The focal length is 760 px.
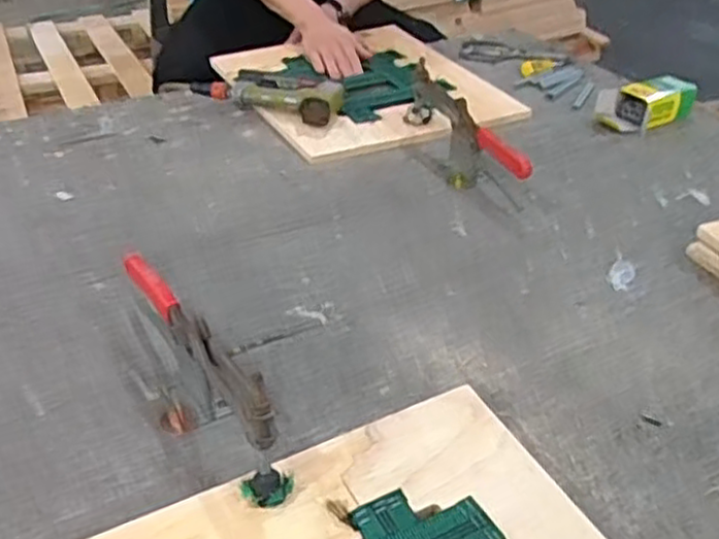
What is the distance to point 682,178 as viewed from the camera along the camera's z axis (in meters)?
1.10

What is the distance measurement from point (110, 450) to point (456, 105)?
0.65 m

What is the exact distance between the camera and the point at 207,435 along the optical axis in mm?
674

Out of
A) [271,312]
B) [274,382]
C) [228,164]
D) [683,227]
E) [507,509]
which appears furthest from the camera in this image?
[228,164]

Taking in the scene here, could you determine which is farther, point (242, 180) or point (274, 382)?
point (242, 180)

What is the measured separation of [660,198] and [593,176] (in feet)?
0.31

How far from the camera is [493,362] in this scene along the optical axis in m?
0.77

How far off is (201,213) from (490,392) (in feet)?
1.48

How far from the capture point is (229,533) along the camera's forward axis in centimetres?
58.0

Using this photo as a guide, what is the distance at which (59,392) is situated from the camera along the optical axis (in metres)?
0.71

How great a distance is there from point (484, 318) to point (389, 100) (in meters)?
0.54

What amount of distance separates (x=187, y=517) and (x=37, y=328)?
0.30 metres

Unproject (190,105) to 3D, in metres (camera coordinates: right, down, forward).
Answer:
(-0.281, -0.272, 1.264)

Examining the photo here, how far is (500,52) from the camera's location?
1.47m

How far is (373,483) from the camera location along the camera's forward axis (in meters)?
0.62

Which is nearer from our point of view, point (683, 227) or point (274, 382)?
point (274, 382)

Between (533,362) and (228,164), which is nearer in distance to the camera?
(533,362)

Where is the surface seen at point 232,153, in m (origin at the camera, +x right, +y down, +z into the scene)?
(-0.187, -0.172, 1.121)

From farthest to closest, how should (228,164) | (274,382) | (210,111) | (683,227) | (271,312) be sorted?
(210,111) > (228,164) > (683,227) > (271,312) > (274,382)

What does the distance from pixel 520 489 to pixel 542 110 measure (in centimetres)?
80.7

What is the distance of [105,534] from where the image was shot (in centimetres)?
57.6

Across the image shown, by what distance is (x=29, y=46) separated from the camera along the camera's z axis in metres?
2.57

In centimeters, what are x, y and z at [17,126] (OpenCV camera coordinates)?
(-52.5, -22.0, 116.7)
